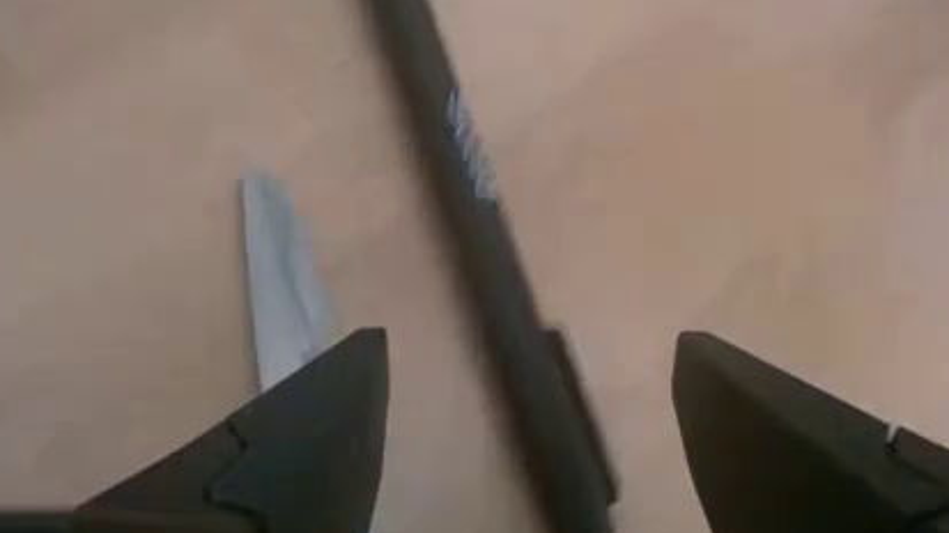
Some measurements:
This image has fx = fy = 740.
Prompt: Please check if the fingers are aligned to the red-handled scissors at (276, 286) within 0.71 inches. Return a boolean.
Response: false

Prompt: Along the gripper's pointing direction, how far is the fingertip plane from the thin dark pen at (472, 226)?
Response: 0.9 inches

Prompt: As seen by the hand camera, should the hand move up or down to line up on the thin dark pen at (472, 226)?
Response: up

